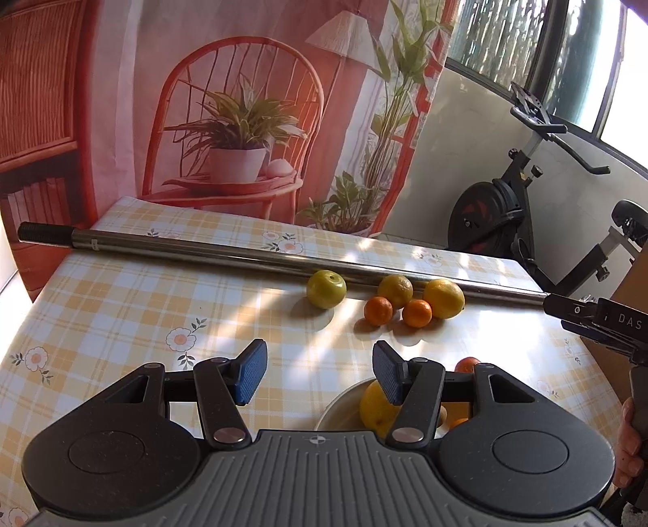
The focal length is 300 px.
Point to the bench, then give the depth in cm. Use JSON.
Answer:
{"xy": [122, 308], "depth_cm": 28.1}

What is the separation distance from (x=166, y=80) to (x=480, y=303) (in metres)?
0.67

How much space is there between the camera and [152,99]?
413mm

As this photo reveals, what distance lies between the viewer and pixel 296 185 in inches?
30.94

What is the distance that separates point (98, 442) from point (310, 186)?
832 millimetres

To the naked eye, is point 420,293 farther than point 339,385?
Yes

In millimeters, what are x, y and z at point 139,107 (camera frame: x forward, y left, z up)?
(405, 315, 294)

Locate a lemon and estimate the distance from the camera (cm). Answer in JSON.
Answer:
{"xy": [377, 405], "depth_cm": 22.2}

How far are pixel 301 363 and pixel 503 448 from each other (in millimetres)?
259

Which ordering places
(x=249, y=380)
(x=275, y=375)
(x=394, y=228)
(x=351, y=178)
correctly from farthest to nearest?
(x=394, y=228), (x=351, y=178), (x=275, y=375), (x=249, y=380)

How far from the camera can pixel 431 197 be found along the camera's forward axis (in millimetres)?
1527

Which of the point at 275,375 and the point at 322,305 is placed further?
the point at 322,305

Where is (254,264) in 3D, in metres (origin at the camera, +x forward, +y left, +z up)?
(0.376, 0.080, 0.012)

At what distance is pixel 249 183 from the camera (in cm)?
66.9

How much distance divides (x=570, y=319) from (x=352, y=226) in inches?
34.94

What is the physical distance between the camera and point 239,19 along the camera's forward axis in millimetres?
397

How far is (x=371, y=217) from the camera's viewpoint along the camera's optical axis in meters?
1.07

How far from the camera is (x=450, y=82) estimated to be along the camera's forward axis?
1159 mm

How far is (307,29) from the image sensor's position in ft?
1.60
